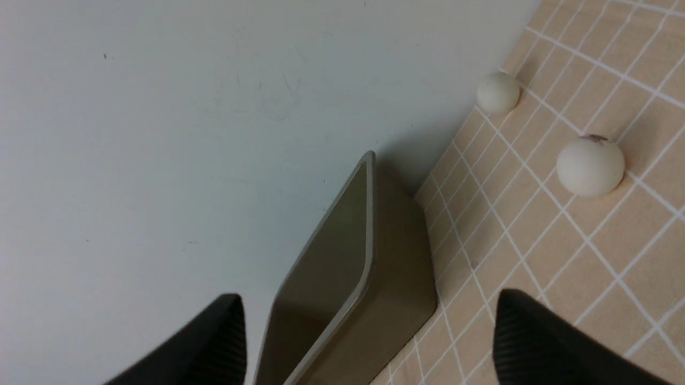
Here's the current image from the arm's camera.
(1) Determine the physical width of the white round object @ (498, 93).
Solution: approx. 38 millimeters
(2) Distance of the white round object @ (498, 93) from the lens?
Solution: approx. 463 millimeters
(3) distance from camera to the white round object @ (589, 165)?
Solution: approx. 299 millimeters
